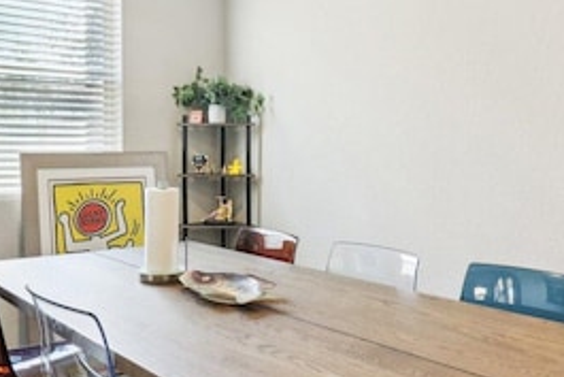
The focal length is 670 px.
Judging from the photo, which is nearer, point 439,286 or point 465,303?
point 465,303

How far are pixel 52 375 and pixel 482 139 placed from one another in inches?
77.4

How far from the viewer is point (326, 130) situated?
3711 millimetres

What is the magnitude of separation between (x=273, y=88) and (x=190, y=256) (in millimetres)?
1694

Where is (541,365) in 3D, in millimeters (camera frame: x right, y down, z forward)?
(543, 366, 1415)

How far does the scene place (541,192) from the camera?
2.69m

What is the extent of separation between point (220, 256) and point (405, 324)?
111 cm

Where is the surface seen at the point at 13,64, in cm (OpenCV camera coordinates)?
(-144, -67, 360)

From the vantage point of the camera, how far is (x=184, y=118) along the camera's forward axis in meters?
4.26

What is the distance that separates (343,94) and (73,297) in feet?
6.62

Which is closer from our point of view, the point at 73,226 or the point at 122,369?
the point at 122,369

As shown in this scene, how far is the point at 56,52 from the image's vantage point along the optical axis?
12.3 ft

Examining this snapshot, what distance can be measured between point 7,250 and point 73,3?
1426 mm

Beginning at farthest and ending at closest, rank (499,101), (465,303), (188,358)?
1. (499,101)
2. (465,303)
3. (188,358)

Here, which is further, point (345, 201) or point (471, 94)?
point (345, 201)

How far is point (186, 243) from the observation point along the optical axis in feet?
9.48

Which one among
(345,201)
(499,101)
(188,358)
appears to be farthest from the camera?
(345,201)

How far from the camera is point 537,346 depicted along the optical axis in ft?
5.07

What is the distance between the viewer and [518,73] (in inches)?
108

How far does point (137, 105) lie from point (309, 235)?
1.32 m

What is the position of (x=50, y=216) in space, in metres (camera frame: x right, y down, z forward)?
(-1.24, 0.14, 3.61)

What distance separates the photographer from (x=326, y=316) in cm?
181

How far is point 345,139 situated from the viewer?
11.8 feet
